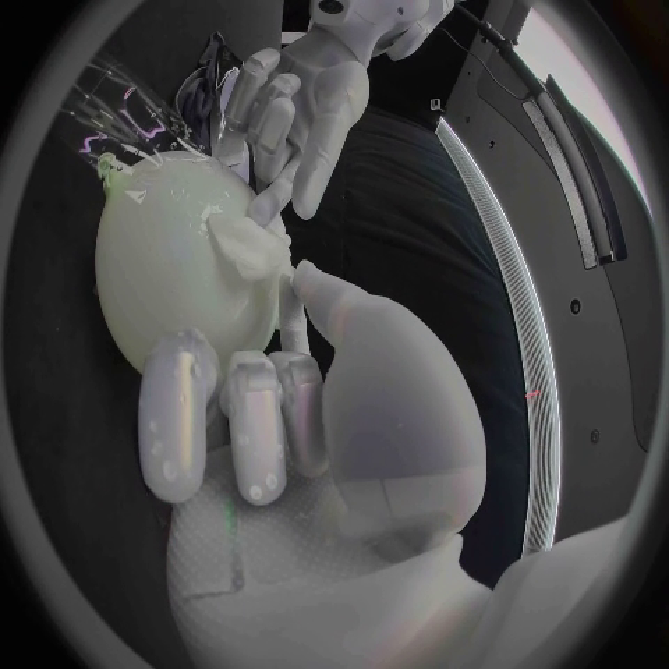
(1) Ranking the spot at pixel (406, 140) and the spot at pixel (484, 239) by distance from the camera, which comes out farther?
Solution: the spot at pixel (406, 140)
(2) Tell me which of the spot at pixel (399, 259) and the spot at pixel (475, 269) is more distant from the lens.
Solution: the spot at pixel (475, 269)
(3) i need the depth for the spot at pixel (431, 167)
Use cm. Roughly is fine. Spell it out.
Solution: one hundred twenty-seven centimetres
(4) How far is the spot at pixel (475, 269) located from the spot at pixel (388, 287), in cm? Roughly is fine. Spell it out.
Solution: seventy-eight centimetres
